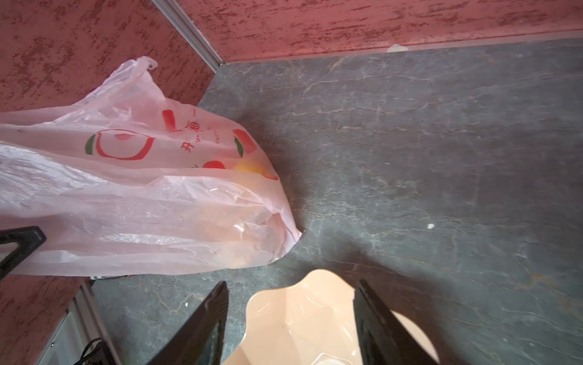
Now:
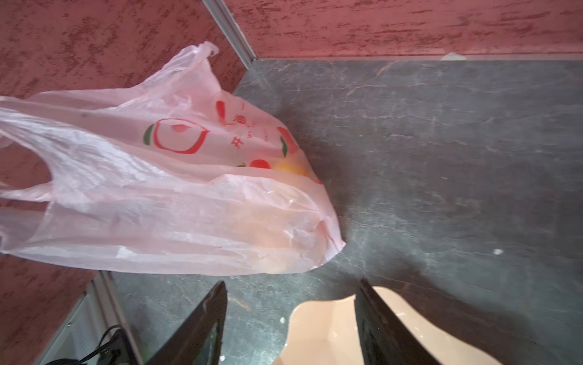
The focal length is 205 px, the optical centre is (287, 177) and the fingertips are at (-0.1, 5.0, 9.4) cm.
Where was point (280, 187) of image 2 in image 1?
[222, 184]
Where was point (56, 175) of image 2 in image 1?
out of view
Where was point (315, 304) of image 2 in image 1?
[269, 292]
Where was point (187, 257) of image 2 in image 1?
[135, 257]
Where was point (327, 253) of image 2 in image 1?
[286, 244]
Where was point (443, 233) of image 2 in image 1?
[386, 215]
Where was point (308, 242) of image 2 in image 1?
[260, 234]
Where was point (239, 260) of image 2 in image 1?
[190, 257]
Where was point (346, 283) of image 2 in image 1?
[304, 270]
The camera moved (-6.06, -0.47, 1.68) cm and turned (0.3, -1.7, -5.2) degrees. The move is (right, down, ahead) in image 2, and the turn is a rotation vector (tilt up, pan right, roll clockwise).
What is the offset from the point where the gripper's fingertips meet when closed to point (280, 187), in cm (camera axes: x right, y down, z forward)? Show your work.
In image 1: (222, 184)
Lens distortion: small
Corrected for the turn = (222, 184) rotated by (-0.3, 1.7, 5.2) degrees = (228, 179)
Parallax in x = 228 - 280 = -52 px
Pixels from centre = 228 - 287 = -59 px
Depth = (focal length * move right - pixels from centre * move ahead) / parallax = (205 * (-6.06) - (-59) * 1.68) / (-52) = (-1242.3 - (-99.12)) / (-52) = -1143.18 / (-52) = 22.0 cm
Right of the camera = (x - centre x) * depth / focal length = (280 - 287) * 22.0 / 205 = -0.8 cm
Down from the camera = (y - centre y) * depth / focal length = (187 - 177) * 22.0 / 205 = 1.1 cm
From the fingertips = (right, down, depth) - fingertips = (-0.8, 1.1, 22.0) - (-0.1, 5.0, 9.4) = (-0.7, -3.9, 12.6) cm
Would closing now pinch that exact spot? no
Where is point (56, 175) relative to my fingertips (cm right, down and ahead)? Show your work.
In image 1: out of view, so can't triangulate
Depth: about 16.5 cm
Right of the camera = (x - centre x) * depth / focal length = (56 - 287) * 16.5 / 205 = -18.6 cm
Down from the camera = (y - centre y) * depth / focal length = (175 - 177) * 16.5 / 205 = -0.2 cm
From the fingertips = (right, down, depth) - fingertips = (-18.6, -0.2, 16.5) - (-0.1, 5.0, 9.4) = (-18.5, -5.2, 7.1) cm
Would closing now pinch that exact spot? no
